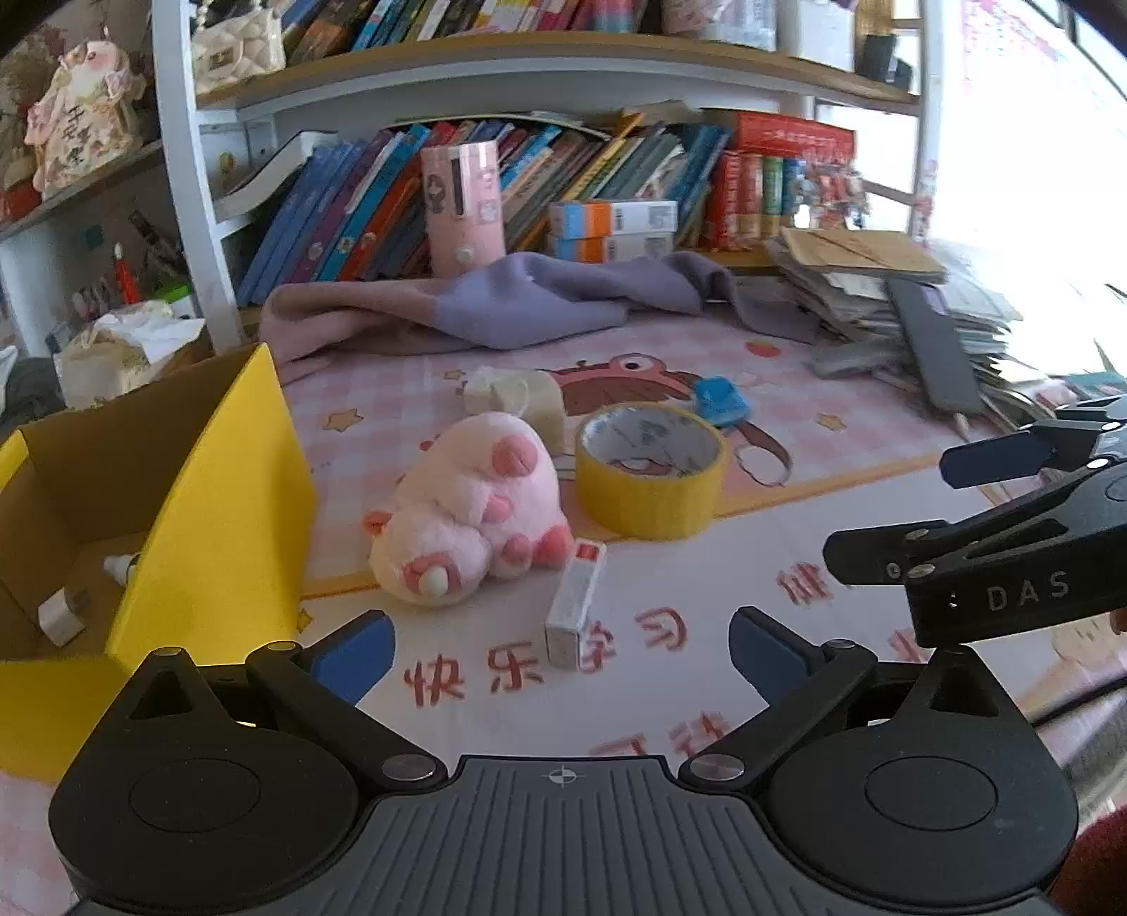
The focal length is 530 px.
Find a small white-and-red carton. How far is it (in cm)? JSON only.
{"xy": [577, 613], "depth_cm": 22.0}
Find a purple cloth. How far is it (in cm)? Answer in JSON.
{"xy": [493, 310], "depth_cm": 46.1}
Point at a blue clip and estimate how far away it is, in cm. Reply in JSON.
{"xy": [720, 401], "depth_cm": 37.3}
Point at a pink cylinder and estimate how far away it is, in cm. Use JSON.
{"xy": [461, 204], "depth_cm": 47.7}
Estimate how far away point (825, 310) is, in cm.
51.3
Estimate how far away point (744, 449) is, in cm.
35.8
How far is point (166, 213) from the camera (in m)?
0.568
